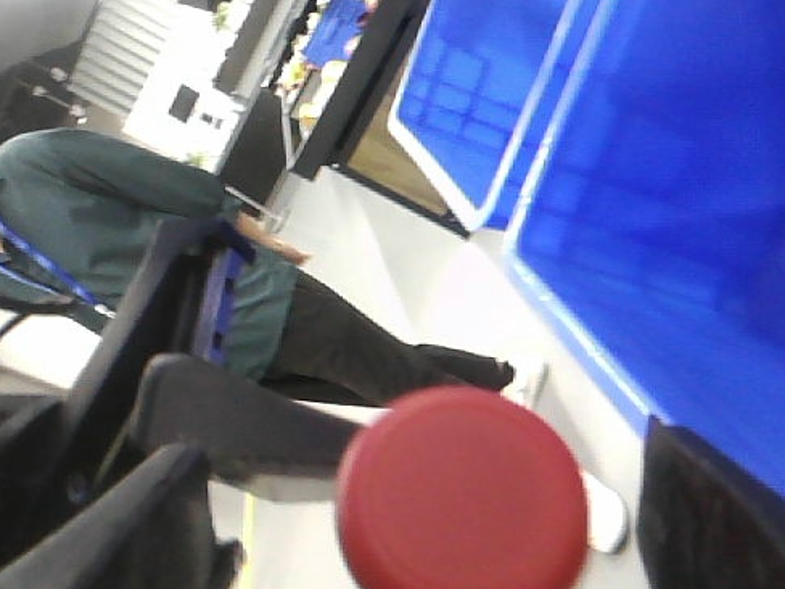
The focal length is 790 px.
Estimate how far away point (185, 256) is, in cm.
20.2
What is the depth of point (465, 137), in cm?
92.1
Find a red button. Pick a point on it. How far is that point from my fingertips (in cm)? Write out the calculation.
Where the fingertips would meet: pixel (428, 493), depth ≈ 11.7 cm
Red button: pixel (462, 494), depth ≈ 11.5 cm
Ahead = object depth − fingertip depth = 11.5 − 11.7 = -0.2 cm
Right of the fingertips ≈ 0.5 cm
Down from the fingertips ≈ 0.0 cm
Straight-line distance = √(ahead² + right² + down²) = √((-0.2)² + 0.5² + 0.0²) = 0.5 cm
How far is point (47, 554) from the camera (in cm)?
8.4
